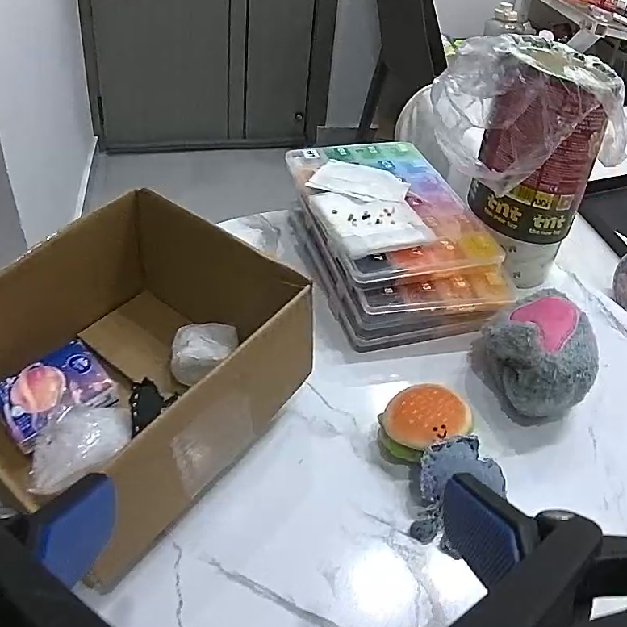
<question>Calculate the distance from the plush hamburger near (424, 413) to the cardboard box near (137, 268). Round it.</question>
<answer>roughly 9 in</answer>
